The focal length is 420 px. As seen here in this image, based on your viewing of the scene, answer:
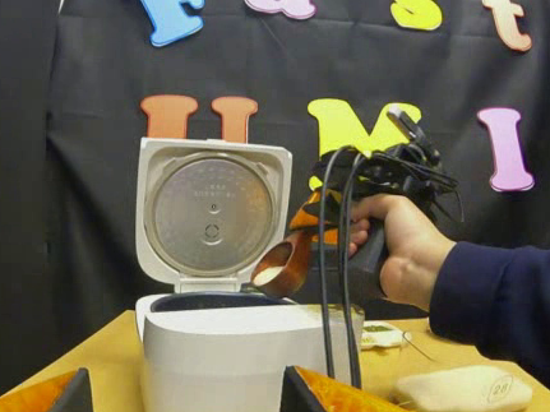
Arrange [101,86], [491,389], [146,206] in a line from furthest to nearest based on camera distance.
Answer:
[101,86] > [146,206] > [491,389]

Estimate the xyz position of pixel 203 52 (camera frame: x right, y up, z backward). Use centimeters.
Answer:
(-18.1, 47.2, -102.3)

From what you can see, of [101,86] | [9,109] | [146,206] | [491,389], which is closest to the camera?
[491,389]

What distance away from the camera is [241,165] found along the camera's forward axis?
0.57m

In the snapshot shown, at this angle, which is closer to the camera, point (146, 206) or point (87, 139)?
point (146, 206)

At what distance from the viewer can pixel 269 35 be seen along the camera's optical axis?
3.416ft

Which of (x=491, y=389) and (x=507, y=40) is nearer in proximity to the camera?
(x=491, y=389)

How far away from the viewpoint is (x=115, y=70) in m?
0.98

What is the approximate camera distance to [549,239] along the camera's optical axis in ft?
3.46

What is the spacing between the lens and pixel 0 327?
0.76 meters

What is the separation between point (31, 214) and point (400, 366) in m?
0.90

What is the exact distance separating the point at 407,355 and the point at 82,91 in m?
1.04

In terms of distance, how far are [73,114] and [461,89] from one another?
3.588ft

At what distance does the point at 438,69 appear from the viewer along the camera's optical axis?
107.3cm

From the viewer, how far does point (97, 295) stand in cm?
96.7

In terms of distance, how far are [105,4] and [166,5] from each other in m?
0.19

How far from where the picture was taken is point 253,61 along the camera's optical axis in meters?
1.04

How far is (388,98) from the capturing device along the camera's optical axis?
41.82 inches

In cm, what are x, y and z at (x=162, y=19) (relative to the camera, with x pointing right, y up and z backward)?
(-29.8, 60.1, -101.0)

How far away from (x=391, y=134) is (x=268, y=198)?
601mm

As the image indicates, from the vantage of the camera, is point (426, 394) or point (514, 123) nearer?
point (426, 394)

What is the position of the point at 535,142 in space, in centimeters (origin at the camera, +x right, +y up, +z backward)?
(80.6, 20.8, -104.9)

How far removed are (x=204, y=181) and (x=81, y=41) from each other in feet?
2.50
